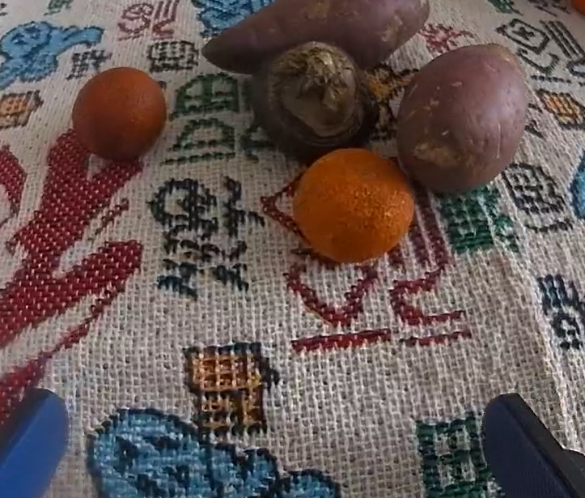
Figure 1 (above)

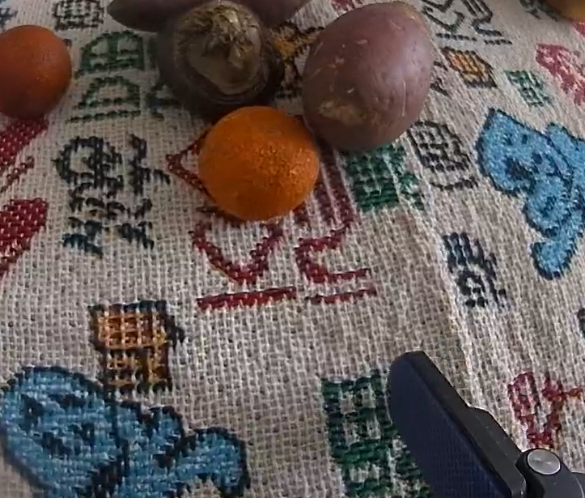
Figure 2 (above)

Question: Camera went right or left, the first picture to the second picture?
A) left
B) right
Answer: B

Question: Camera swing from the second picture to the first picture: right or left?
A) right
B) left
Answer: B

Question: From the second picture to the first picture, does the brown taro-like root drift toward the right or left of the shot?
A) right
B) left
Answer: A

